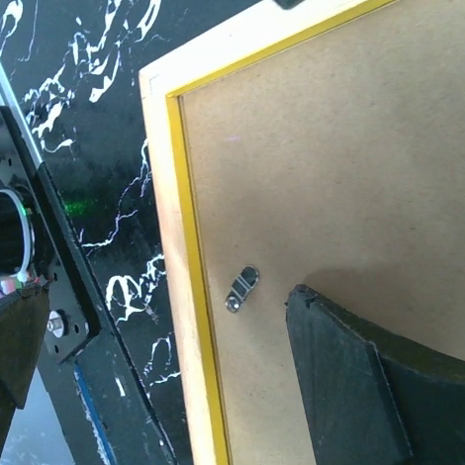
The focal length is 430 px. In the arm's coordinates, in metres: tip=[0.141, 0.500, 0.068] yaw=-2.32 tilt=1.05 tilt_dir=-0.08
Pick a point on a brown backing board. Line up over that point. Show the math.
Brown backing board: pixel (397, 160)
Going straight down, the gripper lands at: (232, 277)
Gap right in the image: about 0.062 m
Gap up in the image: about 0.044 m
Image right, in the arm's axes = (cos(yaw), sin(yaw)) = (cos(-2.32), sin(-2.32)) = (-0.681, -0.732)
Image up, in the arm's axes = (-sin(yaw), cos(yaw)) = (0.732, -0.681)
Move = gap right * image right + gap up * image up = 0.062 * (-0.681, -0.732) + 0.044 * (0.732, -0.681) = (-0.010, -0.075) m
Goal = tip + move = (0.141, 0.500) + (-0.010, -0.075) = (0.131, 0.425) m
Length of the move = sqrt((-0.010)^2 + (-0.075)^2) = 0.076 m
Lined up to begin with (within 0.02 m)? 0.076 >= 0.02, so no
